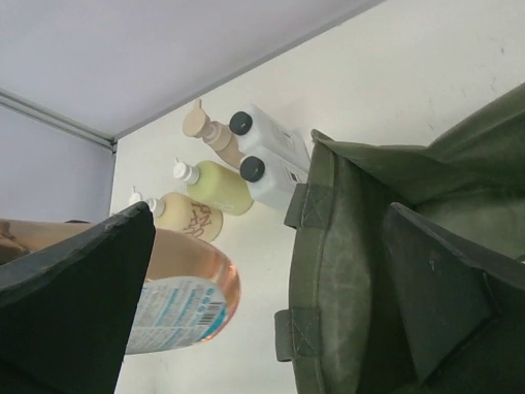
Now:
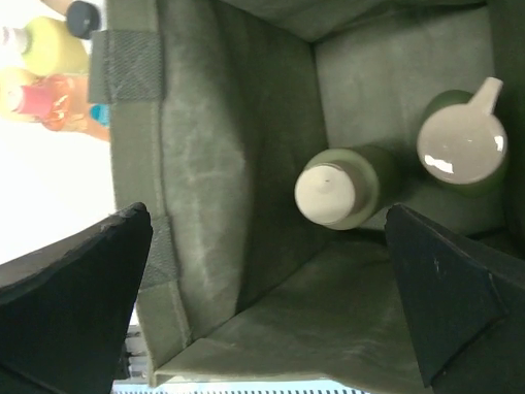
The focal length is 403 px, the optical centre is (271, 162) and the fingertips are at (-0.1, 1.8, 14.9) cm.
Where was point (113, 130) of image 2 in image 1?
[296, 243]
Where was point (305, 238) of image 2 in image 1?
[406, 363]
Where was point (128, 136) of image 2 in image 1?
[304, 249]
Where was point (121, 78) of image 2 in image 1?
[308, 212]
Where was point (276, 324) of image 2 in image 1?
out of view
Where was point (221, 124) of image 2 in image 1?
[358, 252]
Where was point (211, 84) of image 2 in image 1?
[355, 224]
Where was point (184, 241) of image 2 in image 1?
[326, 330]
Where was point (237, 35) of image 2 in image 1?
[370, 194]
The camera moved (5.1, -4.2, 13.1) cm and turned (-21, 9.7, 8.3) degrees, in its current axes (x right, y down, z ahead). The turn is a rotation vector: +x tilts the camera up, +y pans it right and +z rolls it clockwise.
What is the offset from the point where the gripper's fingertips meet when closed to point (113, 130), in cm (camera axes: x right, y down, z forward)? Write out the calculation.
Same point in image 1: (296, 243)
Lens distortion: small
Without the rotation = (296, 243) rotated by (21, -9.7, -8.3) degrees = (228, 94)
Disparity in x = 228 - 113 = 115 px
Pixels from centre = 228 - 271 = -43 px
Depth = (focal length * move right - pixels from centre * move ahead) / disparity = (403 * 5.1 - (-43) * 13.1) / 115 = (2055.3 - (-563.3)) / 115 = 2618.6 / 115 = 22.8 cm
Right of the camera = (x - centre x) * depth / focal length = (113 - 271) * 22.8 / 403 = -8.9 cm
Down from the camera = (y - centre y) * depth / focal length = (130 - 162) * 22.8 / 403 = -1.8 cm
From the fingertips = (right, down, depth) - fingertips = (-8.9, -1.8, 22.8) - (-0.1, 1.8, 14.9) = (-8.8, -3.6, 7.9) cm
Between the fingers? no
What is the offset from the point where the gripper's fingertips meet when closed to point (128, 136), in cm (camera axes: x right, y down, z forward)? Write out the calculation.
Same point in image 1: (304, 249)
Lens distortion: small
Without the rotation = (304, 249) rotated by (21, -9.7, -8.3) degrees = (236, 99)
Disparity in x = 236 - 128 = 108 px
Pixels from centre = 236 - 271 = -35 px
Depth = (focal length * move right - pixels from centre * move ahead) / disparity = (403 * 5.1 - (-35) * 13.1) / 108 = (2055.3 - (-458.5)) / 108 = 2513.8 / 108 = 23.3 cm
Right of the camera = (x - centre x) * depth / focal length = (128 - 271) * 23.3 / 403 = -8.3 cm
Down from the camera = (y - centre y) * depth / focal length = (136 - 162) * 23.3 / 403 = -1.5 cm
From the fingertips = (right, down, depth) - fingertips = (-8.3, -1.5, 23.3) - (-0.1, 1.8, 14.9) = (-8.2, -3.3, 8.4) cm
Between the fingers? no
